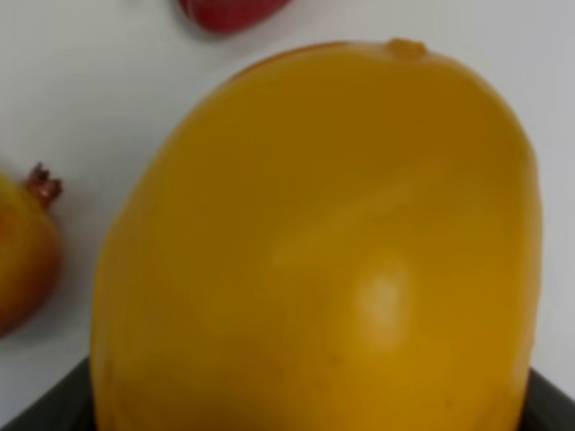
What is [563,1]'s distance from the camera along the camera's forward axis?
249mm

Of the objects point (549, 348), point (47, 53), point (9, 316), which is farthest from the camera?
point (47, 53)

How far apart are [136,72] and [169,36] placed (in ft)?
0.076

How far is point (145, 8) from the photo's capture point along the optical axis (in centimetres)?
28.6

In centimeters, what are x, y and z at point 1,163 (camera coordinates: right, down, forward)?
(-14.2, -2.6, 29.9)

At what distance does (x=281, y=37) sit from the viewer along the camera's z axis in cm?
27.3

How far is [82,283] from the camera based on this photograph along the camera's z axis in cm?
28.8

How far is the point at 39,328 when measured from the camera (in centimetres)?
28.9

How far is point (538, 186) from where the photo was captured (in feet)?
0.805

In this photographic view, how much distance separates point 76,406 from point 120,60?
0.217m

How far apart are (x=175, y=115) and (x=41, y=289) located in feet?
0.321

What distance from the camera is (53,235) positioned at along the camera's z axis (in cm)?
26.6

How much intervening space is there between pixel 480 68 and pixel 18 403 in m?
0.222

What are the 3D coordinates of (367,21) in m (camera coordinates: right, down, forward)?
(0.035, -0.085, 0.265)

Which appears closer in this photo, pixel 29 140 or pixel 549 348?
pixel 549 348

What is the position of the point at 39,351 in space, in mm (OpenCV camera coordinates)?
(-42, 23, 102)

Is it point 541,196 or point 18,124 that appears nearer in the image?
point 541,196

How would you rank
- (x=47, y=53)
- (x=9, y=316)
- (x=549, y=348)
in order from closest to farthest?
(x=549, y=348), (x=9, y=316), (x=47, y=53)

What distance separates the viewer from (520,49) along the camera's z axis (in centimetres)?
25.2

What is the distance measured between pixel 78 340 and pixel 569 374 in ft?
0.782

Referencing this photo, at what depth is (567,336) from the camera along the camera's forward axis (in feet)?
0.804

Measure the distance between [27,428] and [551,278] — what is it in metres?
0.210
